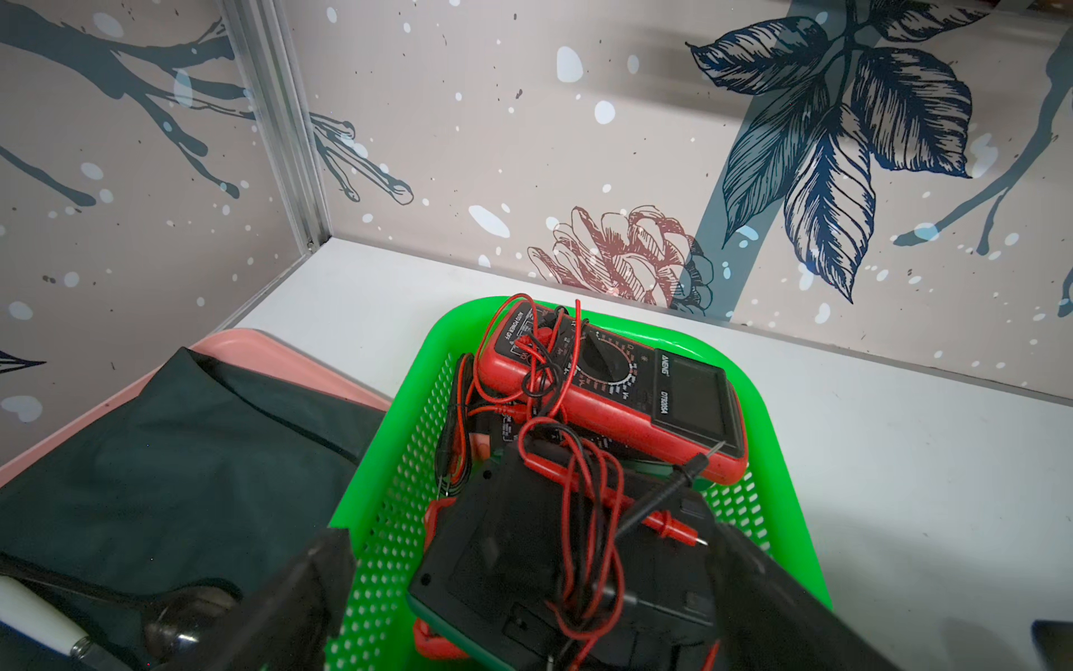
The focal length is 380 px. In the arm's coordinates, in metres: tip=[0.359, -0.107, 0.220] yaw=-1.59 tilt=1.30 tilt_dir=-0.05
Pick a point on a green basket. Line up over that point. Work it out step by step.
Green basket: at (389, 495)
Where the gripper would land: (502, 628)
Gap right in the picture ~ -0.065 m
Gap up in the picture ~ 0.062 m
Picture right, in the arm's axes = (cos(yaw), sin(yaw)) = (cos(-1.59), sin(-1.59)) = (-0.019, -1.000)
Picture up, in the arm's axes = (-sin(yaw), cos(yaw)) = (1.000, -0.019)
Move = gap right * picture right + gap up * picture up = -0.065 * (-0.019, -1.000) + 0.062 * (1.000, -0.019) = (0.063, 0.064) m
Target = tip + move = (0.359, -0.107) + (0.063, 0.064) = (0.422, -0.043) m
Length of the move = sqrt(0.063**2 + 0.064**2) = 0.090 m
Lined up before moving (within 0.02 m)? 0.090 >= 0.02, so no
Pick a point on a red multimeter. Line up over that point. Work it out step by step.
Red multimeter: at (654, 399)
Where the gripper would land: (502, 628)
Gap right in the picture ~ 0.098 m
Gap up in the picture ~ 0.122 m
Picture right, in the arm's axes = (cos(yaw), sin(yaw)) = (cos(-1.59), sin(-1.59)) = (-0.019, -1.000)
Picture up, in the arm's axes = (-sin(yaw), cos(yaw)) = (1.000, -0.019)
Move = gap right * picture right + gap up * picture up = 0.098 * (-0.019, -1.000) + 0.122 * (1.000, -0.019) = (0.120, -0.100) m
Target = tip + move = (0.359, -0.107) + (0.120, -0.100) = (0.479, -0.207) m
Length of the move = sqrt(0.120**2 + (-0.100)**2) = 0.156 m
Lined up before moving (within 0.02 m)? 0.156 >= 0.02, so no
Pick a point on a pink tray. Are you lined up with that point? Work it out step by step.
Pink tray: at (243, 348)
Where the gripper would land: (502, 628)
Gap right in the picture ~ -0.268 m
Gap up in the picture ~ 0.235 m
Picture right, in the arm's axes = (cos(yaw), sin(yaw)) = (cos(-1.59), sin(-1.59)) = (-0.019, -1.000)
Picture up, in the arm's axes = (-sin(yaw), cos(yaw)) = (1.000, -0.019)
Move = gap right * picture right + gap up * picture up = -0.268 * (-0.019, -1.000) + 0.235 * (1.000, -0.019) = (0.240, 0.264) m
Target = tip + move = (0.359, -0.107) + (0.240, 0.264) = (0.599, 0.157) m
Length of the move = sqrt(0.240**2 + 0.264**2) = 0.357 m
Lined up (within 0.02 m)? 0.357 >= 0.02, so no
